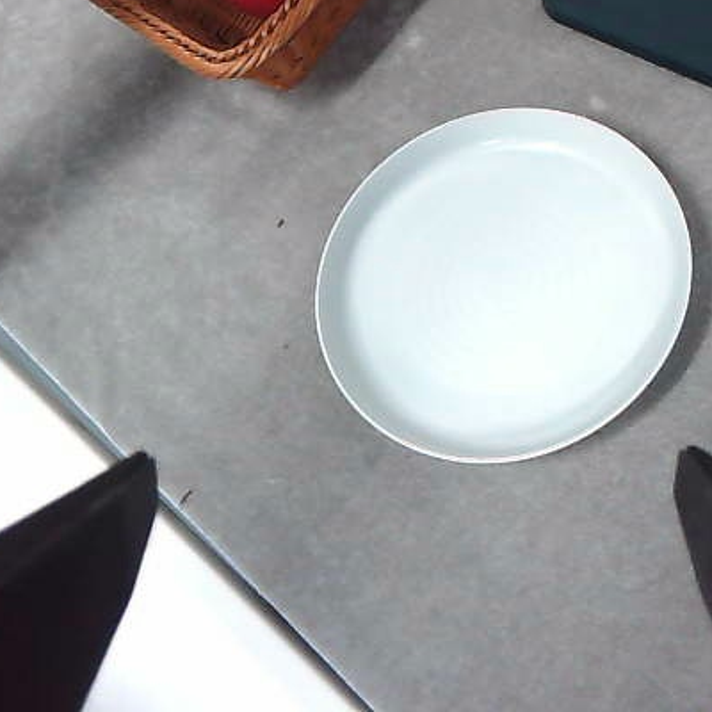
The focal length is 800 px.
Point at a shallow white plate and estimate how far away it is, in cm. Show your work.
Pixel: (502, 289)
Edge pixels: (317, 285), (689, 285)
Size in pixels = 689 - 317 = 372 px
Physical size ≈ 18.3 cm
Depth = focal length * physical size / size in pixels = 800 * 18.3 / 372 = 39.4 cm
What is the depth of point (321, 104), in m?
0.487
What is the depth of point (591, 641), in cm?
32.9
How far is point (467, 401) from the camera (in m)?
0.380
